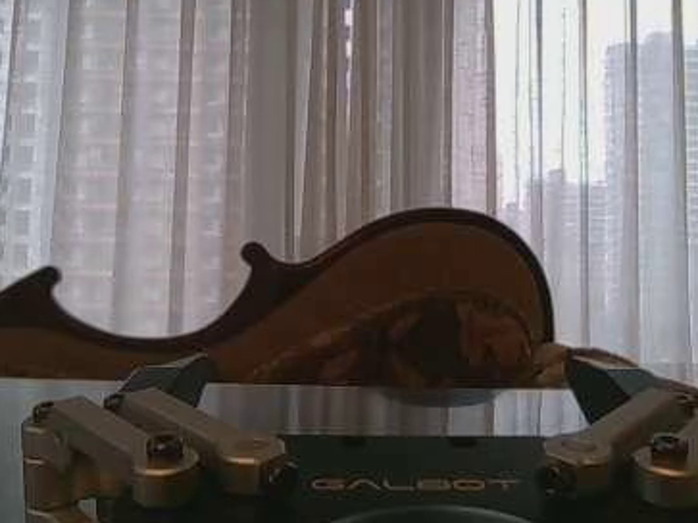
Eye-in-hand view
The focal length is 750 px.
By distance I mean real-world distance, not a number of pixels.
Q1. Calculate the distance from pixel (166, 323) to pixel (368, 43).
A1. 1.209 meters.

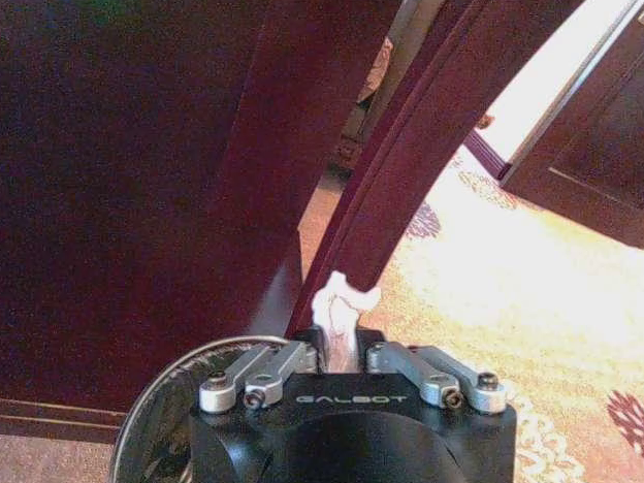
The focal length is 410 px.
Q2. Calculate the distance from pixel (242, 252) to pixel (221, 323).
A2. 0.169 meters.

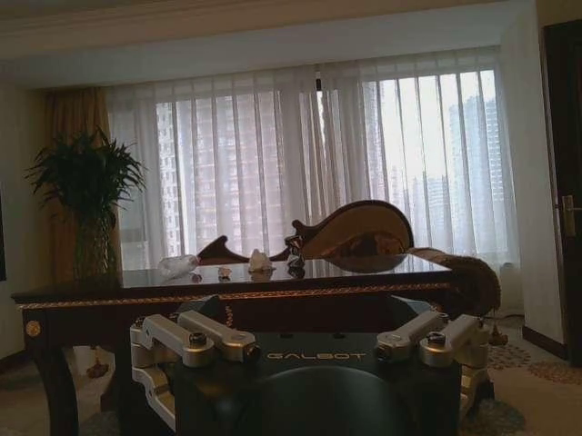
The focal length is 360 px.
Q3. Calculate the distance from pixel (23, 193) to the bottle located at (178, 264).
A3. 2.643 meters.

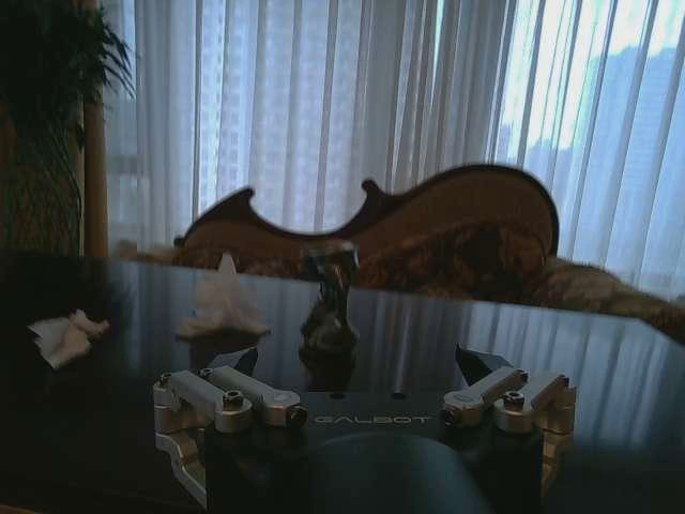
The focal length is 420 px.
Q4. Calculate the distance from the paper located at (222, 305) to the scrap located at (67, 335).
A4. 0.129 meters.

